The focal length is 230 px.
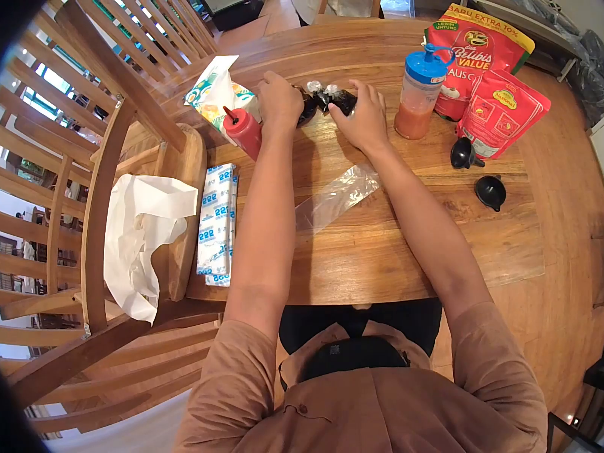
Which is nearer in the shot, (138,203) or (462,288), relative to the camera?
(462,288)

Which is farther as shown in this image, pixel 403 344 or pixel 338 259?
pixel 403 344

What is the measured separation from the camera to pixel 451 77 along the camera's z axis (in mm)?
268

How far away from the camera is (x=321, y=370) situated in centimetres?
43.0

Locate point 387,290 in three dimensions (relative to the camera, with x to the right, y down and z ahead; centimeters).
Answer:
(13.6, 10.3, 34.7)

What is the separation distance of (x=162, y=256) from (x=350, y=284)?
0.350 metres

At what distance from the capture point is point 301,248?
39.4 centimetres

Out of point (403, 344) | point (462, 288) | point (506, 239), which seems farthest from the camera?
point (403, 344)

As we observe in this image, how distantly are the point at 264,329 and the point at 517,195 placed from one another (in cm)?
49.6

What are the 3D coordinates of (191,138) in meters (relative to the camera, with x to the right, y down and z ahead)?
(-0.251, -0.193, 0.452)

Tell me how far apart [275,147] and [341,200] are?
15.2cm

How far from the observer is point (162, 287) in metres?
0.383

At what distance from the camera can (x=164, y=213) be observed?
0.326m

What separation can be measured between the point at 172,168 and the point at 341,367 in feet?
1.804

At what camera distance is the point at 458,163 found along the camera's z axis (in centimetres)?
34.4

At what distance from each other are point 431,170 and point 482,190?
0.343ft

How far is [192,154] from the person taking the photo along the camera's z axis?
440 millimetres

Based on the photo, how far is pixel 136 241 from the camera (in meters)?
0.340

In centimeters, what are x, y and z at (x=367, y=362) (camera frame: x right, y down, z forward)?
(13.5, 29.7, 42.8)

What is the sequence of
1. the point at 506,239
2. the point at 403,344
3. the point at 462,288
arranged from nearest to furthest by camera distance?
1. the point at 462,288
2. the point at 506,239
3. the point at 403,344

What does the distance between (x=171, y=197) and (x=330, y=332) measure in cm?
43.3

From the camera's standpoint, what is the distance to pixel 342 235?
0.383m

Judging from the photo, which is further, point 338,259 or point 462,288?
point 338,259
